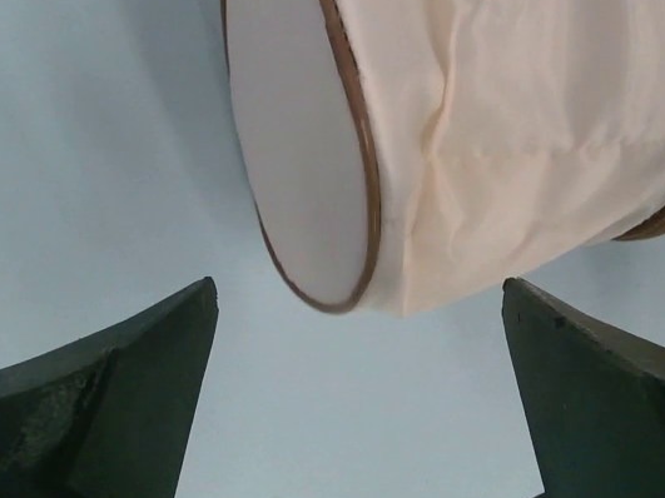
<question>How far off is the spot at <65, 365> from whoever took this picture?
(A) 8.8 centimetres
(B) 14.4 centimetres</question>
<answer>A</answer>
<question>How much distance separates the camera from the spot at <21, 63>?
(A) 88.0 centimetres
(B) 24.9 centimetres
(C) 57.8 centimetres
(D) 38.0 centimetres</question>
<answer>B</answer>
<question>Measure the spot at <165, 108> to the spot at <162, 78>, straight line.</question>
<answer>1.6 centimetres.</answer>
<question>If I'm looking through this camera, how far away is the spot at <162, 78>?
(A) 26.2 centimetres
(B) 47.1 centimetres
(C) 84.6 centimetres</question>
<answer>A</answer>
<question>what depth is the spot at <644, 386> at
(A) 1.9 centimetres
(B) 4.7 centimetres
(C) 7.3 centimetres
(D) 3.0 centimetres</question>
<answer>C</answer>
